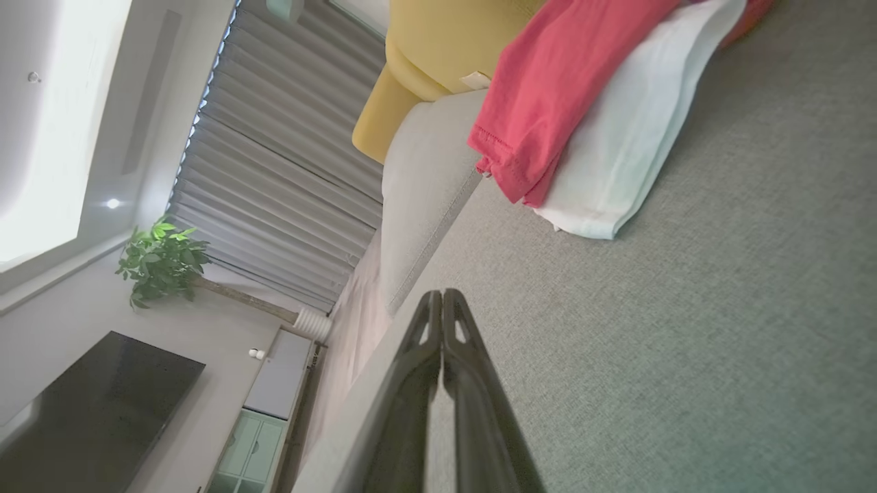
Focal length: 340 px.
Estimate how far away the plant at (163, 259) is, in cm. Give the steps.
True size ~ 76.4 cm
Edge pixels: (143, 308), (177, 229)
Size in the image = sqrt((177 - 143)**2 + (308 - 229)**2) = 86 px
Distance from the camera = focal length * true size / size in the image = 340 * 76.4 / 86 = 302.0 cm
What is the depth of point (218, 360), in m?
2.83
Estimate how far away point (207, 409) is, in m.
2.44
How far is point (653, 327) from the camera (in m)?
0.15
